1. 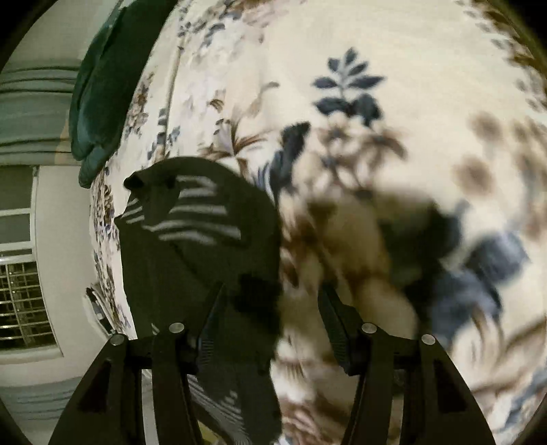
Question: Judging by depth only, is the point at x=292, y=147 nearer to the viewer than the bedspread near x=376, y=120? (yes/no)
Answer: No

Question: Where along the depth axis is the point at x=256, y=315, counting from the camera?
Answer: Close to 16.5 centimeters.

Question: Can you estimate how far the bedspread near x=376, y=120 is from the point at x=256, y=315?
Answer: Roughly 16.9 centimeters.

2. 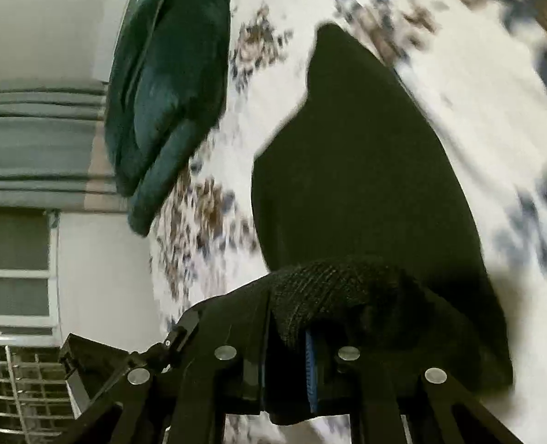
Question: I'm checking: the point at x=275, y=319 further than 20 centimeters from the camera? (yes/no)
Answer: No

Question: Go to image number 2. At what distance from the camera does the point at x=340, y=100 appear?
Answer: 31.7 centimeters, roughly.

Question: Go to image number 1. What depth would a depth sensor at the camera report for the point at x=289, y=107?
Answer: The camera is 14.0 centimeters from the point at x=289, y=107.

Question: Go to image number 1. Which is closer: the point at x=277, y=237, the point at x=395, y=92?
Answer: Going with the point at x=395, y=92.

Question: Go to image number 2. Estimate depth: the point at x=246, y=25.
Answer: Its depth is about 56.3 centimeters.

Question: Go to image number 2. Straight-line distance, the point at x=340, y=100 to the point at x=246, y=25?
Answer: Somewhere around 43.5 centimeters.

